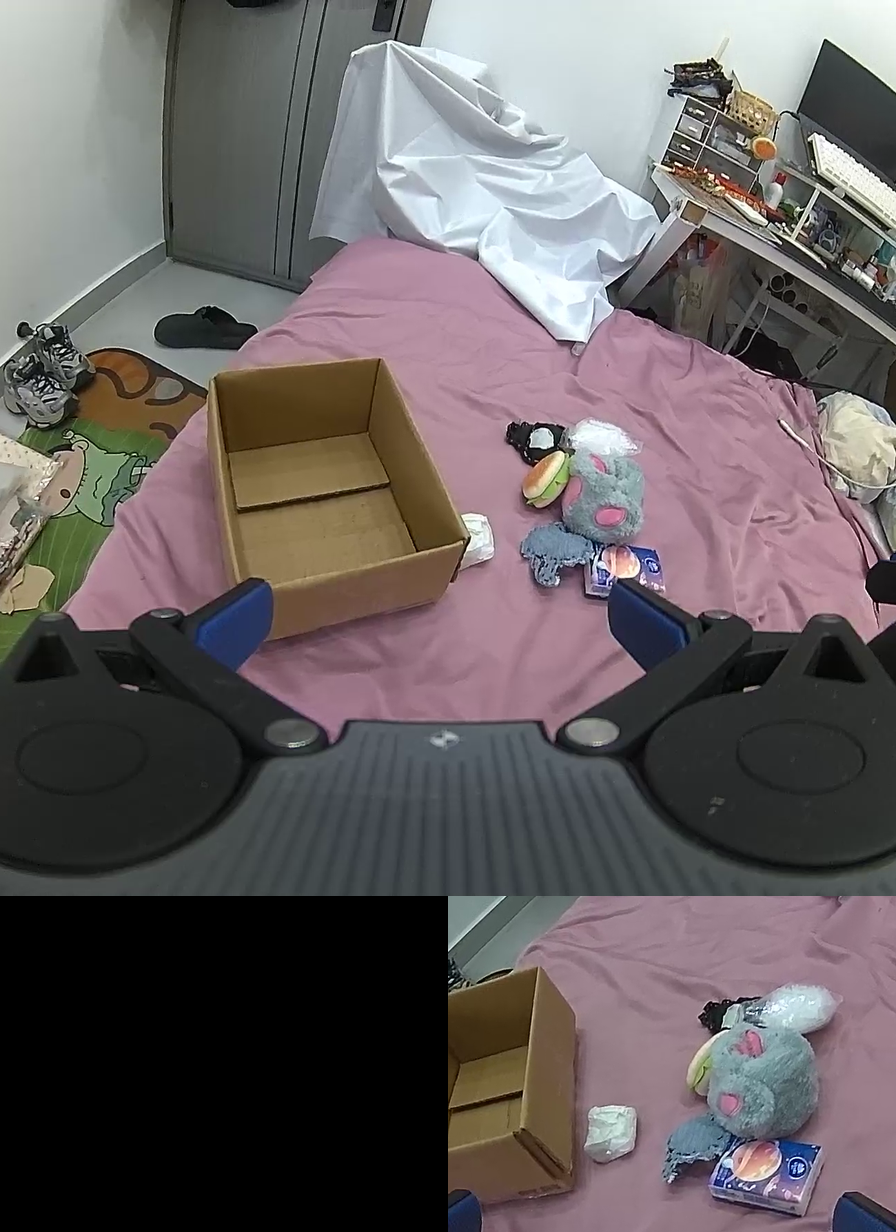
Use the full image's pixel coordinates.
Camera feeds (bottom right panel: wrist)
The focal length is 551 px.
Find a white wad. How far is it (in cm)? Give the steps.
Pixel: (611, 1133)
Edge pixels: (609, 1162), (612, 1105)
Span in the image = sqrt((612 - 609)^2 + (1162 - 1105)^2) = 57 px
Real span ≈ 4.9 cm
Depth = focal length * real span / span in the image = 551 * 4.9 / 57 = 47.4 cm
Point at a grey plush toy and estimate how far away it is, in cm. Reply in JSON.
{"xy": [762, 1085], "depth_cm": 38.4}
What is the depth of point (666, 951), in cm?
63.0
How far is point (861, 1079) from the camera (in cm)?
42.7
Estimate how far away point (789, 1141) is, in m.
0.395
